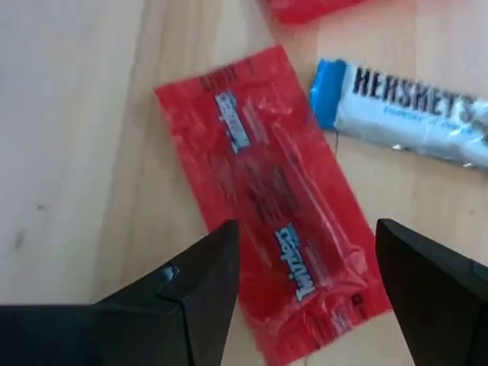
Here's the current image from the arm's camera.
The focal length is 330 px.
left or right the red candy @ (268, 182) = left
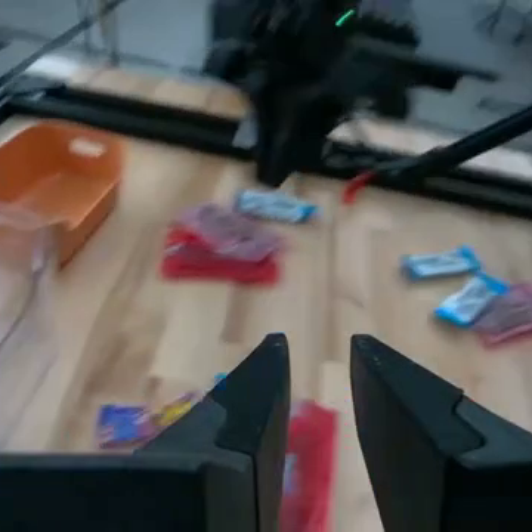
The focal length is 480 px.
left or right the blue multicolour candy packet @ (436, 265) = right
